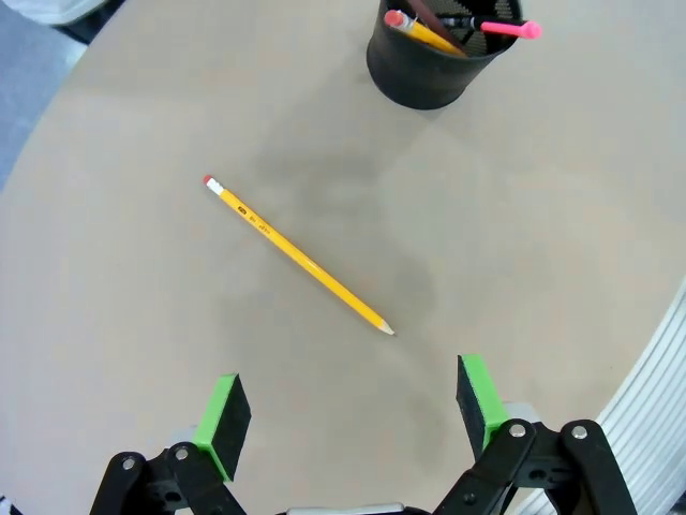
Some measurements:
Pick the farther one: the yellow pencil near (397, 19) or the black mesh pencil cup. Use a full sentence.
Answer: Of the yellow pencil near (397, 19) and the black mesh pencil cup, the more distant from the viewpoint is the black mesh pencil cup.
